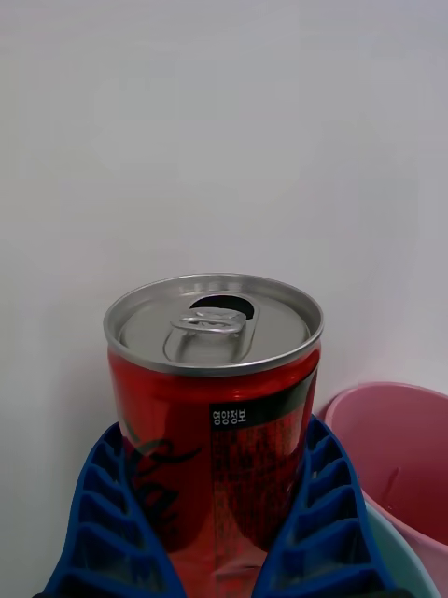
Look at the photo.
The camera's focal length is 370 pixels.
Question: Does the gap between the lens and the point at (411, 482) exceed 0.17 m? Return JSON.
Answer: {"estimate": true}

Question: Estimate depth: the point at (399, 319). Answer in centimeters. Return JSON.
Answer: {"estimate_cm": 34.3}

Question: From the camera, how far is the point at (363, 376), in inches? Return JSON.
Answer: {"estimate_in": 13.7}

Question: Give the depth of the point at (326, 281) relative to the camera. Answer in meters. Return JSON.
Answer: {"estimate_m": 0.260}

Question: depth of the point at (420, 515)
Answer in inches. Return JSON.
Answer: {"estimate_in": 14.3}

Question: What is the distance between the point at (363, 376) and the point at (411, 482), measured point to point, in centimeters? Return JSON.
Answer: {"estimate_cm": 12.9}

